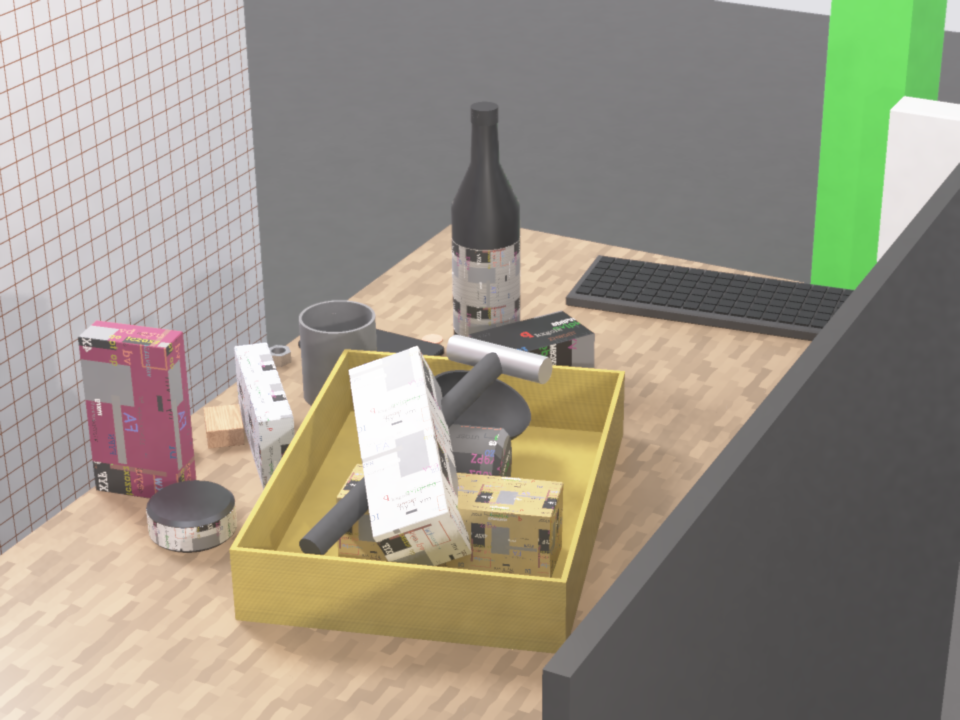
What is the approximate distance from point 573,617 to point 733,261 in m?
2.935

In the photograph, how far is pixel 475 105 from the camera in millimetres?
2050

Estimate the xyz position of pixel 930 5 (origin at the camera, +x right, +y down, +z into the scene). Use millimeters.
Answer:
(888, -699, 3777)

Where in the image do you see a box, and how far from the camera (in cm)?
(137, 407), 186.7 cm

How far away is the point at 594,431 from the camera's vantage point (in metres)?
2.019

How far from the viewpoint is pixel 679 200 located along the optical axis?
4.905m

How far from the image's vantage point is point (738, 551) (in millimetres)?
1528

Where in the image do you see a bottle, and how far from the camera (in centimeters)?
(485, 235), 207.4 centimeters

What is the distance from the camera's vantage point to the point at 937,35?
387.7 cm

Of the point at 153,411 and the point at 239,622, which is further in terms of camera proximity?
the point at 153,411

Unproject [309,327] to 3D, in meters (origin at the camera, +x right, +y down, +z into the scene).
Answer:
(-0.186, -0.036, 2.094)

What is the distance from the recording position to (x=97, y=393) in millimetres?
1874

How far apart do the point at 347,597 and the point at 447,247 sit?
857mm

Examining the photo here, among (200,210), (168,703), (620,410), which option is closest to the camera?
(168,703)

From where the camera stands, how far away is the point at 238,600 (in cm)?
171.3

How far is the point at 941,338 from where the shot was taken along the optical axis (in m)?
2.055

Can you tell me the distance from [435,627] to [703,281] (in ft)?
2.564

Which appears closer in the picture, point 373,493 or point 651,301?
point 373,493

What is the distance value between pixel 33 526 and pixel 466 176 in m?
0.763
